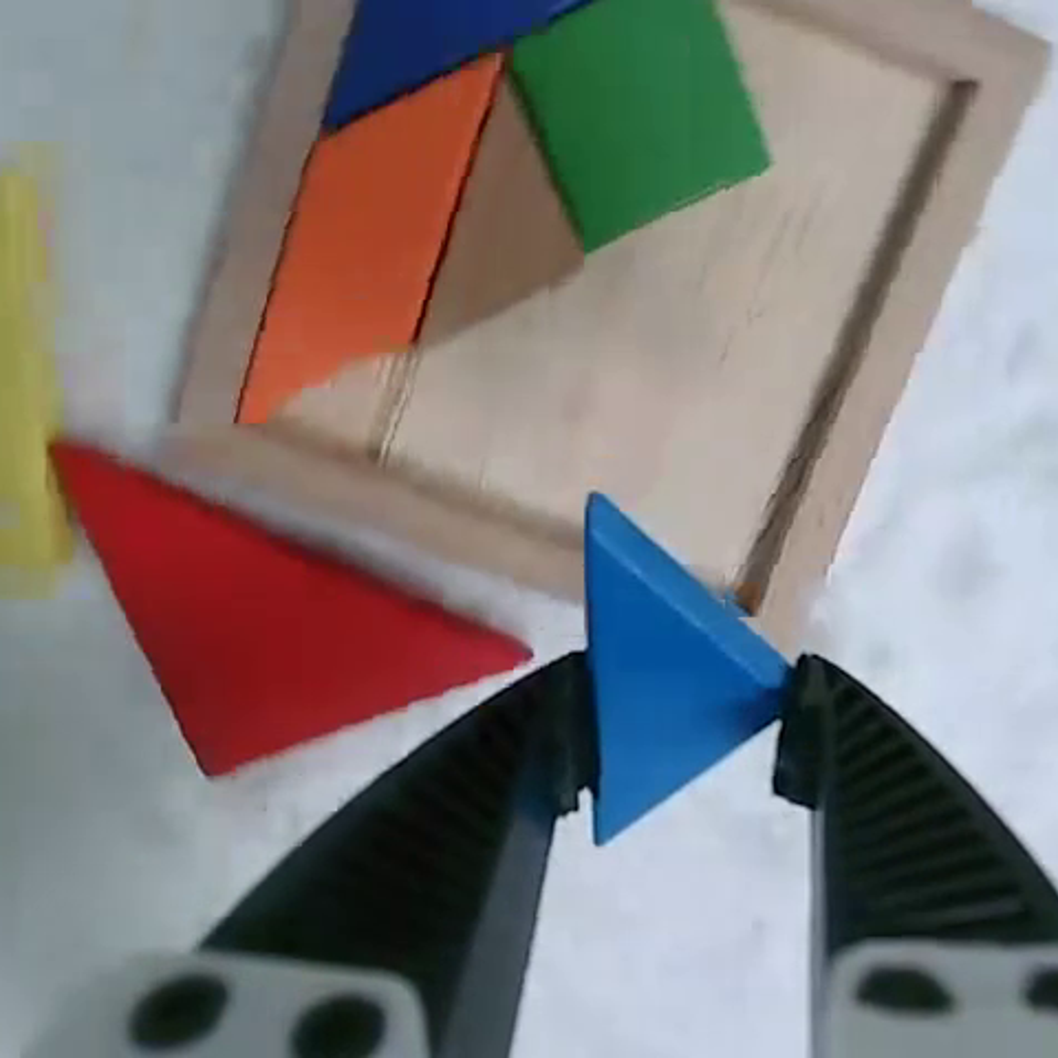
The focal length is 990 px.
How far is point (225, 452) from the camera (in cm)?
18.0
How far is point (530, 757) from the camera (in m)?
0.107
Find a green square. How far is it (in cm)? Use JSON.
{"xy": [633, 89], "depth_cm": 16.7}
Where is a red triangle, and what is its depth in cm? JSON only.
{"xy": [274, 649], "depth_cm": 18.8}
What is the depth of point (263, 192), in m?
0.168
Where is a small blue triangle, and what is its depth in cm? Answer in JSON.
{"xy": [686, 682], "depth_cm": 12.3}
